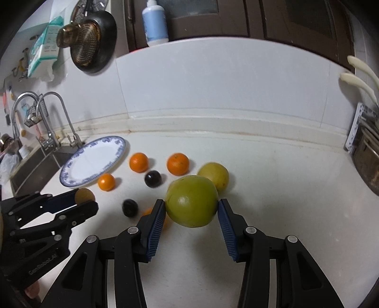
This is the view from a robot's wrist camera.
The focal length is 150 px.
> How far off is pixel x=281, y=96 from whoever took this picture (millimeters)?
284
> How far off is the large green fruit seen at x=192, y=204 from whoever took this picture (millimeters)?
99
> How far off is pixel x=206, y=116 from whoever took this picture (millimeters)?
364
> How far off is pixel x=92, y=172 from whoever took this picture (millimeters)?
291
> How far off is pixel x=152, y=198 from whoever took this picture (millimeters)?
229
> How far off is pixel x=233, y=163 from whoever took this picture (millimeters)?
280
